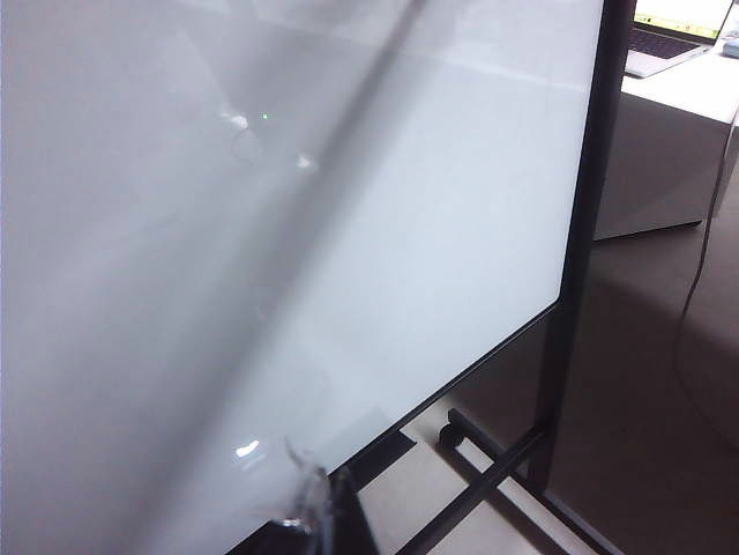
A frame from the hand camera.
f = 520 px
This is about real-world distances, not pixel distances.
Query: Length of the straight line joining the spot at pixel (344, 453) and the spot at pixel (687, 241)? Round it.
Result: 174 centimeters
Query: What's the depth to the spot at pixel (487, 442)? Round it.
Result: 128 centimeters
Query: Distance from camera: which is greater, the spot at pixel (196, 494) or the spot at pixel (687, 241)?
Result: the spot at pixel (687, 241)
Query: What distance is the spot at pixel (344, 453) from the camera at? Round it.
Result: 60 centimeters
Query: Which is farther out, the spot at pixel (611, 90) or the spot at pixel (142, 369)?
Result: the spot at pixel (611, 90)
